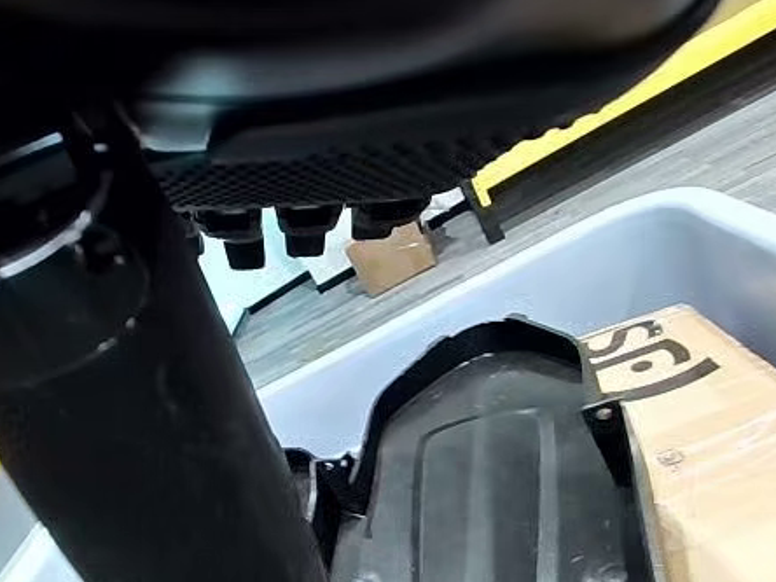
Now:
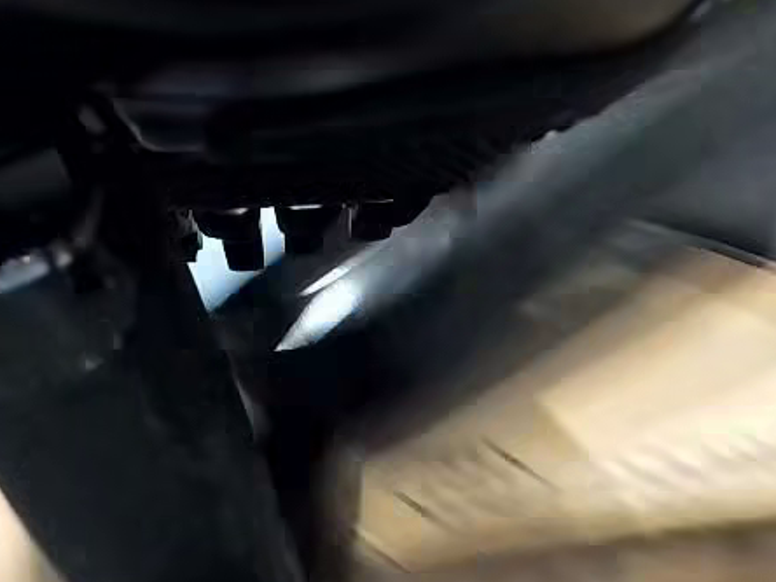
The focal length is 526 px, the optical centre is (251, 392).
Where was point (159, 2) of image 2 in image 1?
on the gripper
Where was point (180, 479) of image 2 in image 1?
on the gripper
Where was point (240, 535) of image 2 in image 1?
on the gripper
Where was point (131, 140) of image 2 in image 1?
on the gripper
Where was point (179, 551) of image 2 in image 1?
on the gripper
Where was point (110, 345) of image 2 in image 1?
on the gripper
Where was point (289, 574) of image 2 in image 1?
on the gripper
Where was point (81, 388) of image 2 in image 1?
on the gripper
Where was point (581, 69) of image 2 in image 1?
on the gripper
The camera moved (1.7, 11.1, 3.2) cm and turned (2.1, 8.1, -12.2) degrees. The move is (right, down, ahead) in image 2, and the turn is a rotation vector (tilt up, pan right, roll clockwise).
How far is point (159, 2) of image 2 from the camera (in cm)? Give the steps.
Match in image 1: it moves with the camera, so can't triangulate
Depth ≈ 4.6 cm
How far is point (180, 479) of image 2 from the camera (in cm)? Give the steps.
Match in image 1: it moves with the camera, so can't triangulate
Depth ≈ 7.7 cm
